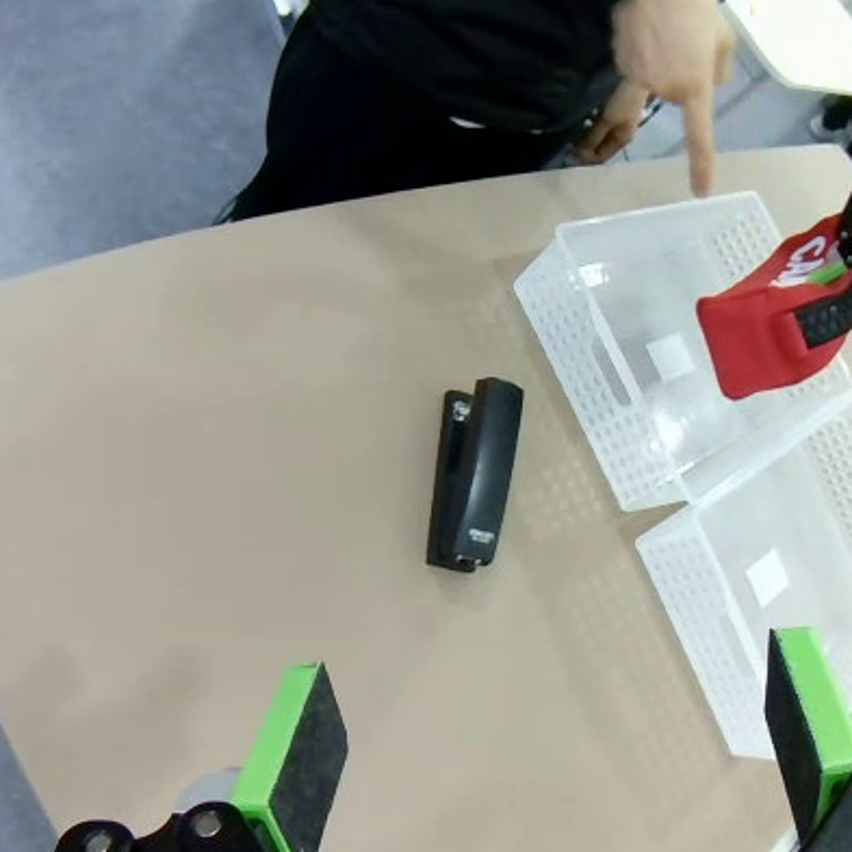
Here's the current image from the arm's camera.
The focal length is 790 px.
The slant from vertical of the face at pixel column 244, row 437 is 90 deg.
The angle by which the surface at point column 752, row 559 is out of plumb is 89 deg.
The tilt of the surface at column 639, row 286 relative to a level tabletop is 1 deg.
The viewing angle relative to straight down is 34 deg.
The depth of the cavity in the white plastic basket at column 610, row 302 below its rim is 3 in.
